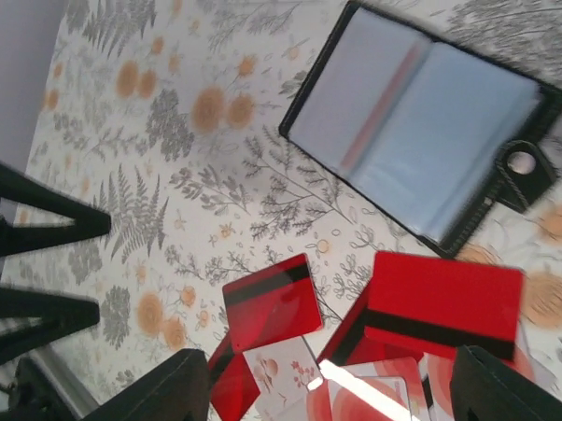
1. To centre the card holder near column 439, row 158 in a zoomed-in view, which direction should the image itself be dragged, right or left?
Left.
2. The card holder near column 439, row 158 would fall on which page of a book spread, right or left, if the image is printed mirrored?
Left.
